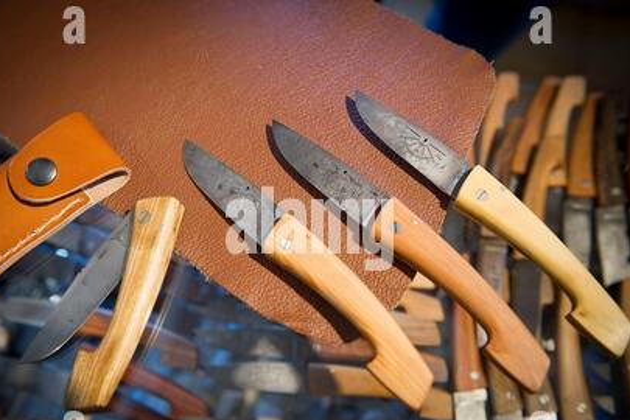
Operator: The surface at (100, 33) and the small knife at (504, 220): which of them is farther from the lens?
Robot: surface at (100, 33)
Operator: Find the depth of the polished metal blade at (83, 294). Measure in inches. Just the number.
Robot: 14.0
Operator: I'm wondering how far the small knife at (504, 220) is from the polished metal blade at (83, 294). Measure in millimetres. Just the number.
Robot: 227
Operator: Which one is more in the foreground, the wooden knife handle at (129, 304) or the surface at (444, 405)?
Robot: wooden knife handle at (129, 304)
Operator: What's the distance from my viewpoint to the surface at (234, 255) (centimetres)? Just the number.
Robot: 36.5
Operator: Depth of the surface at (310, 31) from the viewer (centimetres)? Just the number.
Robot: 40.7
